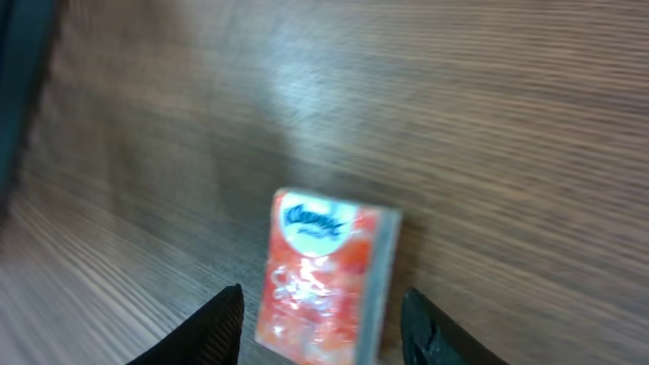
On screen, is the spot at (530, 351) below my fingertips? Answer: Yes.
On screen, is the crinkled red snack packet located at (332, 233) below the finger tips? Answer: No.
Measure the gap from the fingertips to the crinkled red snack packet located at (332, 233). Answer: 1.7 inches from the fingertips.
